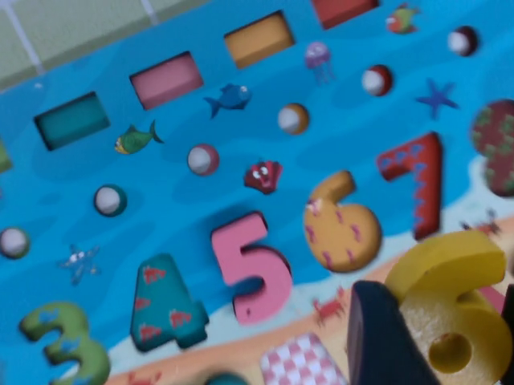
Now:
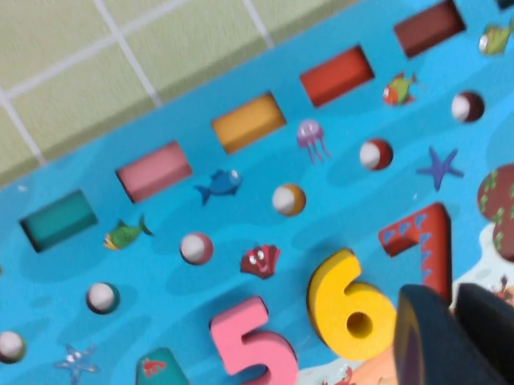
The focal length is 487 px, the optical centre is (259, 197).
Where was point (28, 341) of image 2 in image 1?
[32, 238]
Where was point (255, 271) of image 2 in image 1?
[258, 186]
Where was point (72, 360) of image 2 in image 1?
[75, 260]
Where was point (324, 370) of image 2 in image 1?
[317, 288]
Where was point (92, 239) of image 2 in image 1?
[104, 141]
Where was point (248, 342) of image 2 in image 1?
[246, 255]
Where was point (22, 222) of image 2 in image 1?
[36, 120]
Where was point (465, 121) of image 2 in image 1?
[462, 55]
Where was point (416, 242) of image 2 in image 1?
[410, 170]
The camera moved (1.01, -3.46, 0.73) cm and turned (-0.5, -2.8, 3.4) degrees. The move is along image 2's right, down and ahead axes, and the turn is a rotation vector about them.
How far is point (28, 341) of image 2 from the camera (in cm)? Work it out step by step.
In image 1: (32, 238)
Lens distortion: small
Corrected for the turn = (32, 238) rotated by (0.5, 2.8, -3.4) degrees = (63, 245)
Parallax in y = 245 - 341 = -96 px
Pixels from centre = 245 - 197 = 48 px
Depth = (focal length * move down - pixels from centre * move ahead) / parallax = (487 * (-3.46) - 48 * 0.73) / (-96) = (-1685.02 - 35.04) / (-96) = -1720.06 / (-96) = 17.9 cm
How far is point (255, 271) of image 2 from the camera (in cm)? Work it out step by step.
In image 1: (258, 186)
Lens distortion: small
Corrected for the turn = (258, 186) rotated by (0.5, 2.8, -3.4) degrees = (281, 181)
Parallax in y = 181 - 271 = -90 px
Pixels from centre = 181 - 197 = -16 px
Depth = (focal length * move down - pixels from centre * move ahead) / parallax = (487 * (-3.46) - (-16) * 0.73) / (-90) = (-1685.02 - (-11.68)) / (-90) = -1673.34 / (-90) = 18.6 cm
